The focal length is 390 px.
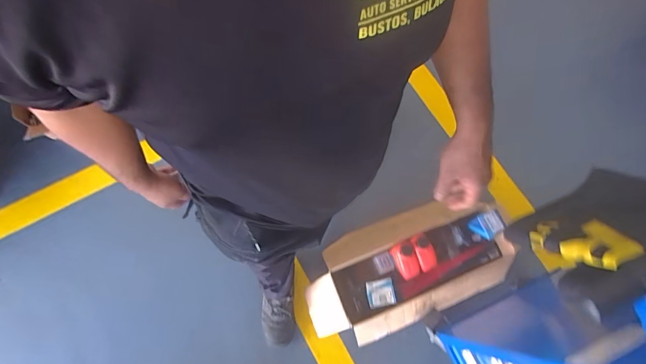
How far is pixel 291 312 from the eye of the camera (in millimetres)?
1342

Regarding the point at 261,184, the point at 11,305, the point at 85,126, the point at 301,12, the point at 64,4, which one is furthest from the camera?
the point at 11,305

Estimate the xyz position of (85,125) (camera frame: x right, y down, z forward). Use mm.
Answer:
(-300, -71, 495)

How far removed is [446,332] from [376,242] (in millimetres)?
364

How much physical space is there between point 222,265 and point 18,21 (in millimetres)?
1573

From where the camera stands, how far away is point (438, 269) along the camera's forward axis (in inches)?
52.26

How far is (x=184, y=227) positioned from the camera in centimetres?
168.9

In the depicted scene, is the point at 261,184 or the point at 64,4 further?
the point at 261,184

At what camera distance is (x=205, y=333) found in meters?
1.540

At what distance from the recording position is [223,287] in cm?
165.2

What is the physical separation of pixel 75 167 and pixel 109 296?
0.562 metres

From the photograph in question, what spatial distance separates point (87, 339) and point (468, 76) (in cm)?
162.2

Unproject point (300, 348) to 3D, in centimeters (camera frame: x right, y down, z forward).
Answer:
(-8.9, 67.4, 157.3)

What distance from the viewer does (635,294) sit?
1.595 ft

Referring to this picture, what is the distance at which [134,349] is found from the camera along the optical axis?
4.845 ft

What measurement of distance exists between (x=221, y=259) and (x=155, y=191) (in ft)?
3.510

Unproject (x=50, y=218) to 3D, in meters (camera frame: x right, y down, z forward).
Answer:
(-1.089, 0.145, 1.566)

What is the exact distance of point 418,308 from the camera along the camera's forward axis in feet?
4.111

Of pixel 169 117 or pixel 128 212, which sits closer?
pixel 169 117

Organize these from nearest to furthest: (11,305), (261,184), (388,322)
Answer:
(261,184) < (388,322) < (11,305)

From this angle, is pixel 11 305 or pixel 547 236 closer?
pixel 547 236

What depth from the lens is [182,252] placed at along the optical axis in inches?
65.63

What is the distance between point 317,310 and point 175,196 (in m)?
0.762
